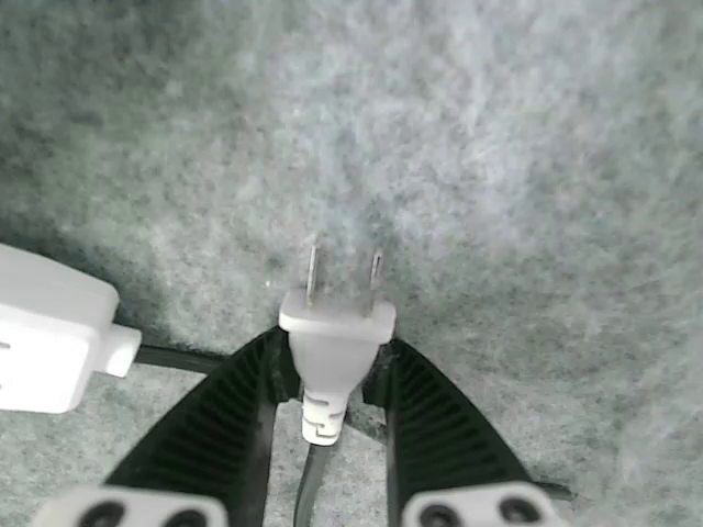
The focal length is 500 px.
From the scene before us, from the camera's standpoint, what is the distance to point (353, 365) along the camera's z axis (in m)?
0.12

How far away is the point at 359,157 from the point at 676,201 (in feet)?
0.22

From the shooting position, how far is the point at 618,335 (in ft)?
0.40

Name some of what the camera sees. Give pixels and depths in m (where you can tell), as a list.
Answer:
- white two-prong plug (335, 321): 0.115 m
- black cord (310, 475)
- white outlet socket (49, 346): 0.104 m

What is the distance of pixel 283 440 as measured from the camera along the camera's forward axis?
0.14 meters

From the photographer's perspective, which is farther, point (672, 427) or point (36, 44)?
point (672, 427)

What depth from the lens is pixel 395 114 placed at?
0.10m

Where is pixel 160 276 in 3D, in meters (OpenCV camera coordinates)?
(-0.045, 0.004, 0.121)

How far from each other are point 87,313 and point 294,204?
1.99 inches

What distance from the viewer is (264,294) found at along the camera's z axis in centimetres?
12.2

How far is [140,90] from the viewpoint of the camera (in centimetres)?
9.9

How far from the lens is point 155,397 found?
0.447 feet

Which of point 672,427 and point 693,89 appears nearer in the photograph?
point 693,89

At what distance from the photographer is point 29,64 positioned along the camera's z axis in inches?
3.85

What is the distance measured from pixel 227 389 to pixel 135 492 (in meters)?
0.03

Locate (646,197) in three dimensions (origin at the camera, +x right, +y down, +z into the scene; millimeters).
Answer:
(63, -13, 104)

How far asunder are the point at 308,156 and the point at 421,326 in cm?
5.1
